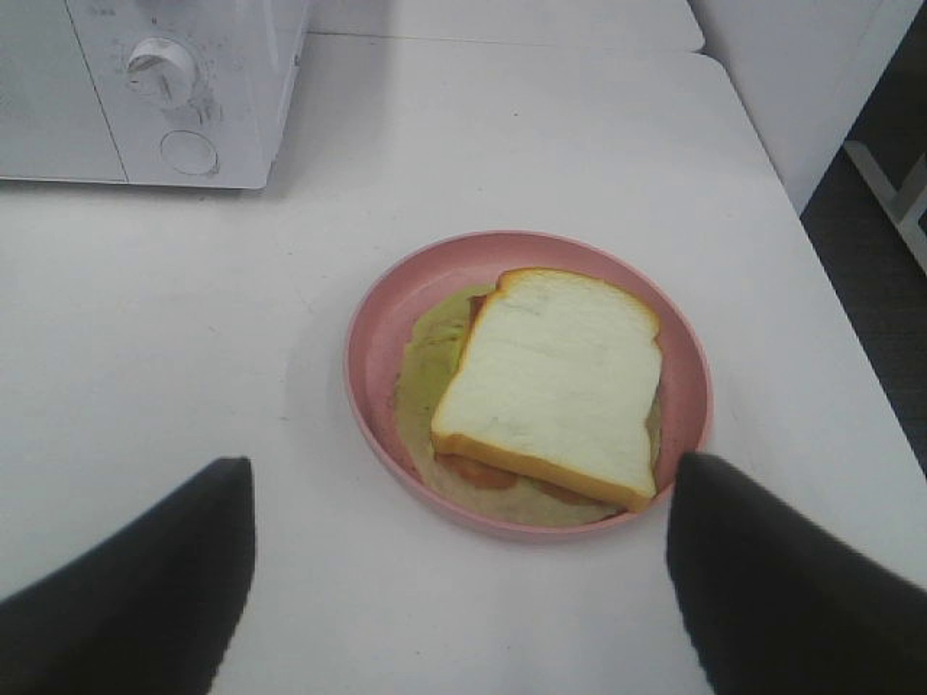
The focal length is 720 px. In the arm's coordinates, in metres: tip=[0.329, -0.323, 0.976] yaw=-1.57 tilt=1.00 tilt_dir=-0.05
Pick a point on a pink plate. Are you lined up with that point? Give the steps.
Pink plate: at (380, 339)
Spot straight below the gripper: below the image
Offset right in the image ≈ -0.023 m
Offset up in the image ≈ 0.204 m
Image right, in the arm's axes = (cos(yaw), sin(yaw)) = (cos(-1.57), sin(-1.57)) = (0.001, -1.000)
Image up, in the arm's axes = (-sin(yaw), cos(yaw)) = (1.000, 0.001)
Move = offset right × image right + offset up × image up = -0.023 × (0.001, -1.000) + 0.204 × (1.000, 0.001) = (0.204, 0.023) m
New position = tip + move = (0.329, -0.323) + (0.204, 0.023) = (0.533, -0.300) m
Distance to move = √(0.204² + 0.023²) = 0.205 m
Lined up (within 0.02 m)? 0.205 ≥ 0.02, so no
